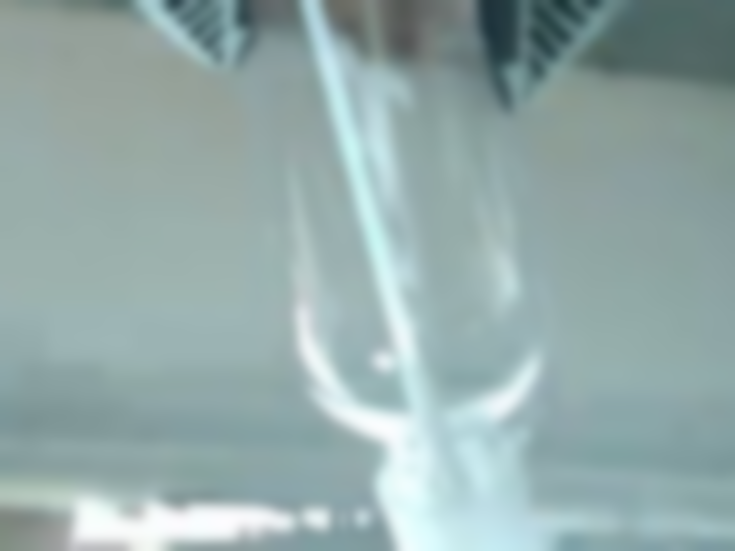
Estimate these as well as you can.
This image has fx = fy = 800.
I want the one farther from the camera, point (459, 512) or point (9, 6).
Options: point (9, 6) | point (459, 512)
point (9, 6)
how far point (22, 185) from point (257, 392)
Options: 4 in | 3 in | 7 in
7 in
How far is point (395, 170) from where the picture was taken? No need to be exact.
5 in
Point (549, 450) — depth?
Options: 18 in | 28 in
18 in
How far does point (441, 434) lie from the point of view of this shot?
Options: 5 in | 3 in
5 in
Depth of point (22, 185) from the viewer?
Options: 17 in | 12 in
17 in
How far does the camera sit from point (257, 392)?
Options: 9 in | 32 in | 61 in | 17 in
17 in
